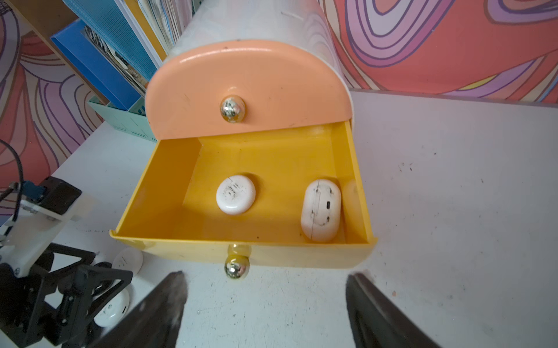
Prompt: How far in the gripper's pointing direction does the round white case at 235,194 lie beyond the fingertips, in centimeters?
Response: 14.6 cm

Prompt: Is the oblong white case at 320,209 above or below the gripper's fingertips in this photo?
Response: Above

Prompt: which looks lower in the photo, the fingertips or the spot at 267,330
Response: The spot at 267,330

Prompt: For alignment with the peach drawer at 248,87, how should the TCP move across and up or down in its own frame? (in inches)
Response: Left 0.8 in, up 2.9 in

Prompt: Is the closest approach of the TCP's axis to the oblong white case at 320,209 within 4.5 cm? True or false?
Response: False

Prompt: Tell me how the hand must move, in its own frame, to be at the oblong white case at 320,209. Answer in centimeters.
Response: Right 5.3 cm, down 3.7 cm, forward 10.8 cm

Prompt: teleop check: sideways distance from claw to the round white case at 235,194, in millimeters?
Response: Left 44 mm

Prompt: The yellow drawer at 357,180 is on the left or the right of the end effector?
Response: Right

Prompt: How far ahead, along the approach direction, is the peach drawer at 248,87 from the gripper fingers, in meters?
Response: 0.120 m

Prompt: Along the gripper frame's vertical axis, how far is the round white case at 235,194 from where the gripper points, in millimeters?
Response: Down 44 mm

